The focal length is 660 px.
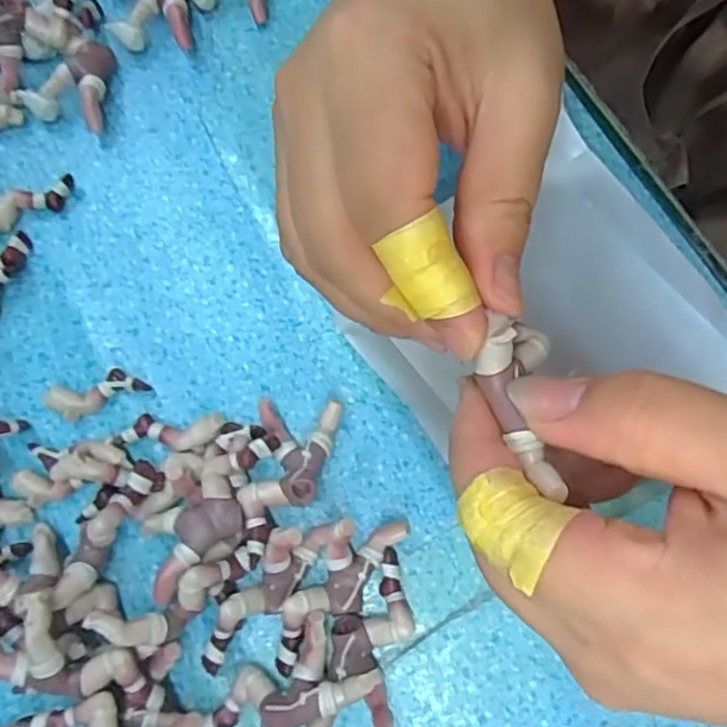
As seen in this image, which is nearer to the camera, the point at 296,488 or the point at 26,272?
the point at 296,488

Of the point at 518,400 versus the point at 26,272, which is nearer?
the point at 518,400

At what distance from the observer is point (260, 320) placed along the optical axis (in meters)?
0.245

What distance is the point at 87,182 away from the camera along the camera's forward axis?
25.9 cm

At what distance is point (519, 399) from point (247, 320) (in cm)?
12.2

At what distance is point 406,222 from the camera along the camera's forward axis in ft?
0.476

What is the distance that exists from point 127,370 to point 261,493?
71 mm

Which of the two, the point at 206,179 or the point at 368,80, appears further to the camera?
the point at 206,179

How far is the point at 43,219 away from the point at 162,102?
66 mm

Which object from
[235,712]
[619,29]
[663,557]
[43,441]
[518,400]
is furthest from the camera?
[619,29]

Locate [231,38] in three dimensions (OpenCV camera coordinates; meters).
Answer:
(-0.054, -0.132, 0.270)

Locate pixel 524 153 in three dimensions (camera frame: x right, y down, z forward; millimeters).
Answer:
(39, -51, 161)

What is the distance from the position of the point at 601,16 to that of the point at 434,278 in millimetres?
442

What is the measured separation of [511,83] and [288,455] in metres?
0.133

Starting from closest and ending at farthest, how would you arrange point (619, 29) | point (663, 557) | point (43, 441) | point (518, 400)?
point (663, 557), point (518, 400), point (43, 441), point (619, 29)

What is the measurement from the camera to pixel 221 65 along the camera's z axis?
0.883 ft

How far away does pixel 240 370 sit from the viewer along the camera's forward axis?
24.1 centimetres

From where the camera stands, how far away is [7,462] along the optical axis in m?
0.234

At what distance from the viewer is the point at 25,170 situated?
262 mm

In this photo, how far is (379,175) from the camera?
0.475 feet

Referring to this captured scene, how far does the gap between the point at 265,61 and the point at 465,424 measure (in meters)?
0.187

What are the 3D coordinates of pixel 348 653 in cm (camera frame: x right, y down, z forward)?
(-0.5, 9.2, 21.0)

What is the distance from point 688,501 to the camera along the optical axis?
0.459ft
